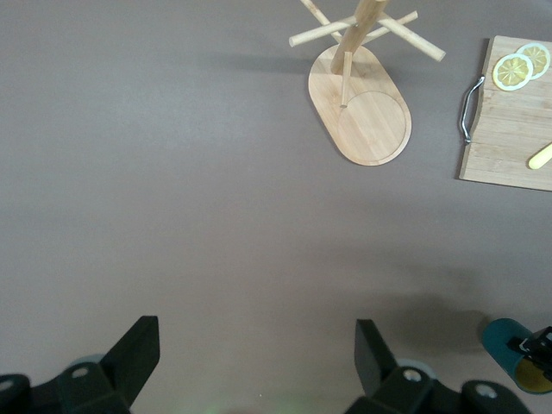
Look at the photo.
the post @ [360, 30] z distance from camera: 37 cm
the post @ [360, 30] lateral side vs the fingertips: Right
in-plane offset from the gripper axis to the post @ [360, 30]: Right: 10 cm / up: 24 cm
